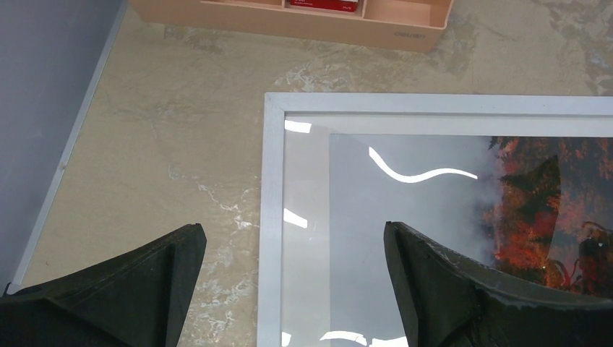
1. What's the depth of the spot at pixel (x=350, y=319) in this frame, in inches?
It's roughly 11.5 inches from the lens.
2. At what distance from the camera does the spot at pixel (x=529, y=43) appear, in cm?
I'd estimate 34.8 centimetres.
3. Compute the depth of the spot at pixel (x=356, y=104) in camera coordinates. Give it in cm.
Somewhere near 33.0 centimetres.
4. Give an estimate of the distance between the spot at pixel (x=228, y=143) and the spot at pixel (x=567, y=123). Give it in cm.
~36.2 centimetres
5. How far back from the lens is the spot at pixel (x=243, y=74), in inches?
Close to 13.2 inches.
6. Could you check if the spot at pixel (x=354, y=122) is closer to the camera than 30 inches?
Yes
